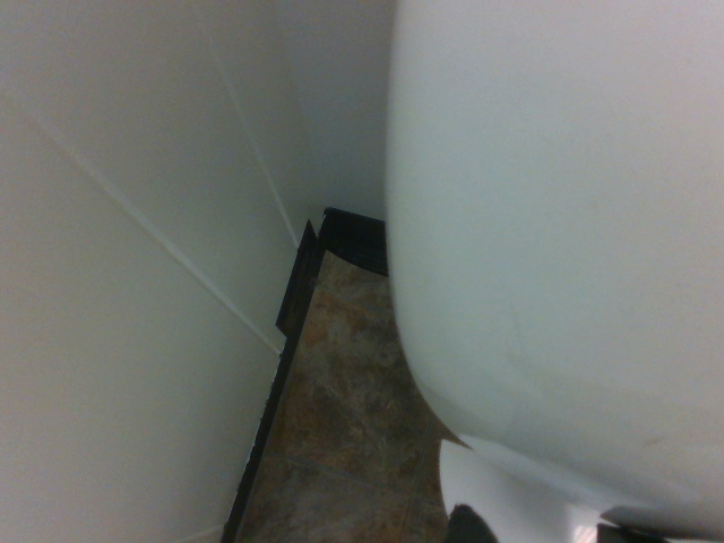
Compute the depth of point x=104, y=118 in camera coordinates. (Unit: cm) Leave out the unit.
28.2
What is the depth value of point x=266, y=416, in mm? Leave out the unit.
724
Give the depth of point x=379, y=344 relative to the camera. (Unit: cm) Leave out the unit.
82.4
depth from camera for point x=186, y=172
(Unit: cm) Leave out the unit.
37.2
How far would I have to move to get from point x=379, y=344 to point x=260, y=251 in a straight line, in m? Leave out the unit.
0.310
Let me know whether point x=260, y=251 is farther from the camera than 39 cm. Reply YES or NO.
YES
